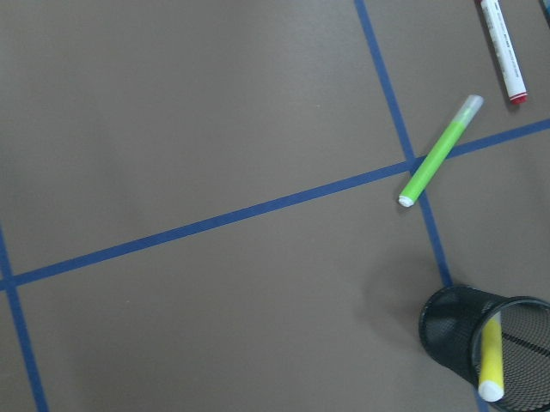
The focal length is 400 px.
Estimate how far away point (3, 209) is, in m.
0.358
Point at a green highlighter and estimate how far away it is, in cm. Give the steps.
Position in the image: (455, 129)
Endpoints: (402, 205), (478, 96)
Apparent size = √((478 - 402)² + (205 - 96)²) = 133 px
True size ≈ 13.4 cm
Distance from the camera = focal length · true size / apparent size = 400 · 13.4 / 133 = 40.3 cm
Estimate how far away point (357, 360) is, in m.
0.380
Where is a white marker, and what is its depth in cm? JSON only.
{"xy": [516, 89], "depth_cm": 38.5}
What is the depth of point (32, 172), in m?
0.360
